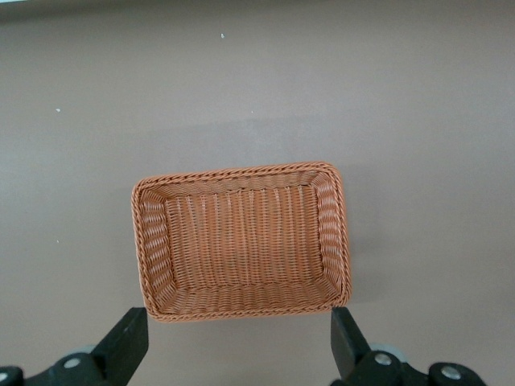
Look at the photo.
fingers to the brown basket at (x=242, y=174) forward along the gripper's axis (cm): 33
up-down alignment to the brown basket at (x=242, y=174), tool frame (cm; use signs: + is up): 7
